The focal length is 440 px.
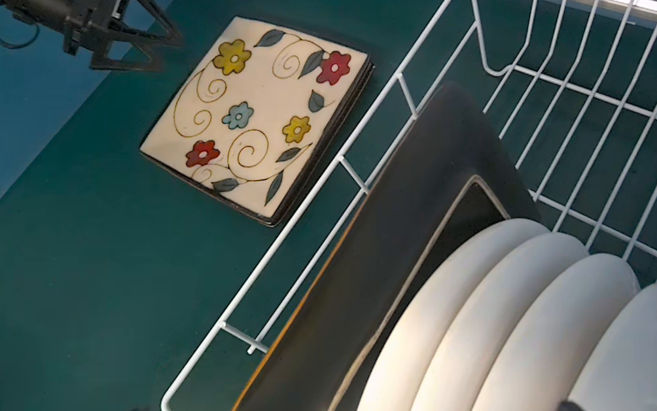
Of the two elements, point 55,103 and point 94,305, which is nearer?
point 94,305

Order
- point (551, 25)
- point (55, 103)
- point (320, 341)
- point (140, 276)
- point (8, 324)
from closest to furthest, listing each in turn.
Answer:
point (320, 341)
point (551, 25)
point (140, 276)
point (8, 324)
point (55, 103)

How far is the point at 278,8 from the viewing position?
0.59 m

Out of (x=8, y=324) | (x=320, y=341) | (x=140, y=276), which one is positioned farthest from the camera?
(x=8, y=324)

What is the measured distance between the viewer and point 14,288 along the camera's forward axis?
0.55 m

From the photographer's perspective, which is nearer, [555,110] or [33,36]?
[555,110]

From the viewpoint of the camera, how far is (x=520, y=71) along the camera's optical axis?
434 mm

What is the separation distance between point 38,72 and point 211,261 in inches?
15.72

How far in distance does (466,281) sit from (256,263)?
0.937 feet

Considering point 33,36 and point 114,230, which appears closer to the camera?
point 114,230

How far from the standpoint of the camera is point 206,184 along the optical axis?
1.599 ft

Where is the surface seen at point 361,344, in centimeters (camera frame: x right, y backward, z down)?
(1.6, -20.6, 5.9)

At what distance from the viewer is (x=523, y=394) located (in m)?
0.18

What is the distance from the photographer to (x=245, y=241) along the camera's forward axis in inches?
18.64

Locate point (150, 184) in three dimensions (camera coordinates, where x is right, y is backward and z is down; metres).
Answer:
(-0.217, -0.546, -0.027)

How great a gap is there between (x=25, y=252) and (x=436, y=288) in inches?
22.04

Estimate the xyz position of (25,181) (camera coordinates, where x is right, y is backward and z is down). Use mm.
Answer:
(-417, -621, -33)

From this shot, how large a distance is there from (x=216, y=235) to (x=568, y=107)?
1.235 ft

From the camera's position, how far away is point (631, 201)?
0.36m

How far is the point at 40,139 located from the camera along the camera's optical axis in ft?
2.19

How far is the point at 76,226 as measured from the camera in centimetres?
55.8

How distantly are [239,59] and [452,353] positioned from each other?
1.502 feet

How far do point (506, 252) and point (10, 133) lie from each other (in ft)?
2.27
